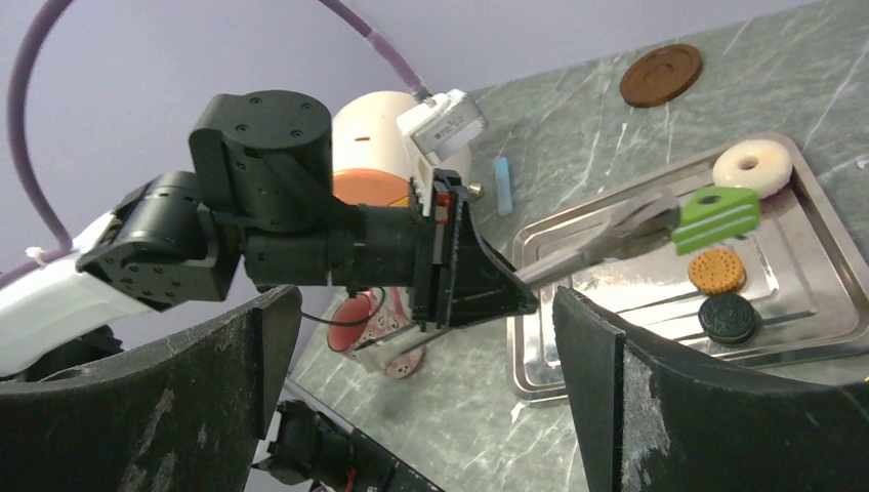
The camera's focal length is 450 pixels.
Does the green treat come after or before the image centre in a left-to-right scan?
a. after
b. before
a
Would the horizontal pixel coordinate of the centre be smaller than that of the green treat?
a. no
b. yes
b
